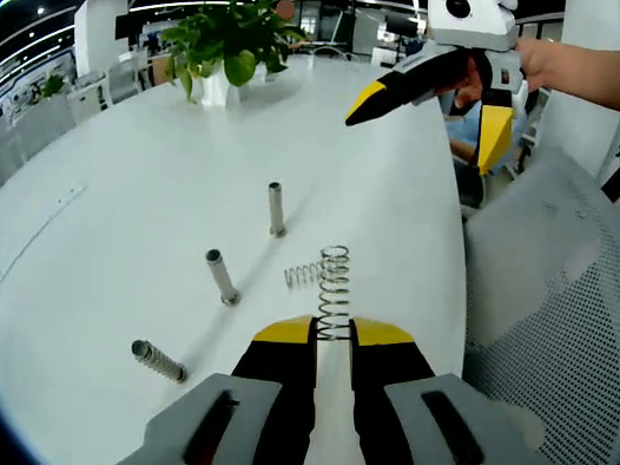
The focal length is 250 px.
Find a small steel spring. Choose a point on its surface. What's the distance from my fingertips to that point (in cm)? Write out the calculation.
Where the fingertips would meet: pixel (333, 329), depth ~ 11.6 cm
Small steel spring: pixel (299, 274), depth ~ 22.3 cm
Forward = object depth - fingertip depth = 22.3 - 11.6 = 10.7 cm
Right of the fingertips ~ -2.8 cm
Down from the fingertips ~ -0.2 cm
Straight-line distance = sqrt(forward**2 + right**2 + down**2) = sqrt(10.7**2 + (-2.8)**2 + (-0.2)**2) = 11.1 cm
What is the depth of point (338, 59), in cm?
156.2
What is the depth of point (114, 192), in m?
0.278
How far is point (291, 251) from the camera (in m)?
0.242
